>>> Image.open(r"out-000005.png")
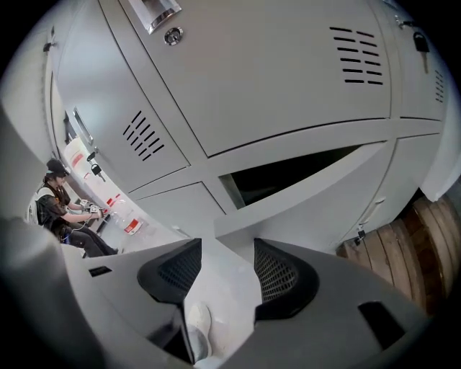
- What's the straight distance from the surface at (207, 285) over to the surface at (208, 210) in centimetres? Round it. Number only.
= 52
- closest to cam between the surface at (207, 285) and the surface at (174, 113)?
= surface at (174, 113)
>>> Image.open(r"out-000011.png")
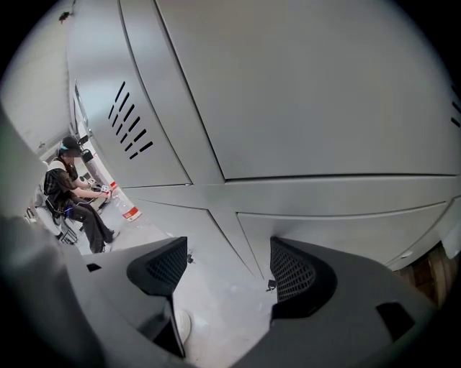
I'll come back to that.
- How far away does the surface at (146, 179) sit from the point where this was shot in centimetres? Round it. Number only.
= 12
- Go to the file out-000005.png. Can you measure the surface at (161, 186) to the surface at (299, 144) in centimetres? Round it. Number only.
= 24
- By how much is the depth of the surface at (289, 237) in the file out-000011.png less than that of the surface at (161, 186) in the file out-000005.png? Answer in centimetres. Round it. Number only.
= 10
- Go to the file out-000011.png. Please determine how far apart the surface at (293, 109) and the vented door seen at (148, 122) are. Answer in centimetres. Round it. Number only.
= 9
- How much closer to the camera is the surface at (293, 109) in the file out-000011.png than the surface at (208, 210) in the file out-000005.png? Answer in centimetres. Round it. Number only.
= 19
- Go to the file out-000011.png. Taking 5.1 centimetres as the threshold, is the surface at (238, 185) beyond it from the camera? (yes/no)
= yes
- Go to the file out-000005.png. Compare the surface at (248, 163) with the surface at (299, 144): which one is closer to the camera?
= surface at (299, 144)
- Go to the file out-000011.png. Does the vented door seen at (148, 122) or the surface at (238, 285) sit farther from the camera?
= surface at (238, 285)
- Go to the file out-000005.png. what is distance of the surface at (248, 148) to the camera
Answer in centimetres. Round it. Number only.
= 12
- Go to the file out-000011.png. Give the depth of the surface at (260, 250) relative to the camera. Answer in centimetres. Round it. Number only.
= 12
